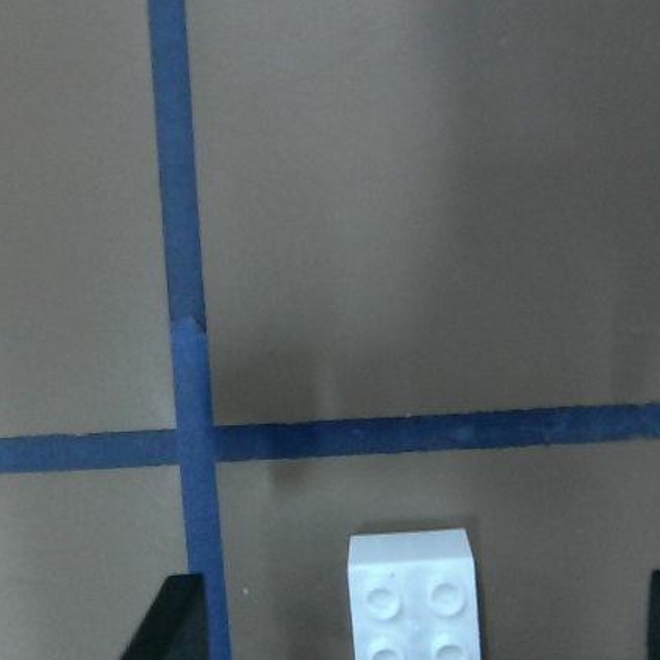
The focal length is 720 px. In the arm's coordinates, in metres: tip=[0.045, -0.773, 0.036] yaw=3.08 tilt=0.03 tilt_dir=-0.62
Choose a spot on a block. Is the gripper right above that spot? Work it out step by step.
Block: at (413, 595)
Going straight down, the gripper lands at: (423, 521)
Error right in the image ≈ -0.003 m
Error up in the image ≈ -0.015 m
Image right, in the arm's axes = (cos(yaw), sin(yaw)) = (cos(3.08), sin(3.08)) = (-0.998, 0.062)
Image up, in the arm's axes = (-sin(yaw), cos(yaw)) = (-0.062, -0.998)
Move = error right · image right + error up · image up = -0.003 · (-0.998, 0.062) + (-0.015) · (-0.062, -0.998) = (0.004, 0.015) m
Target = tip + move = (0.045, -0.773) + (0.004, 0.015) = (0.049, -0.758) m
Length of the move = √(0.004² + 0.015²) = 0.016 m
Lined up (within 0.02 m)? 0.016 < 0.02, so yes
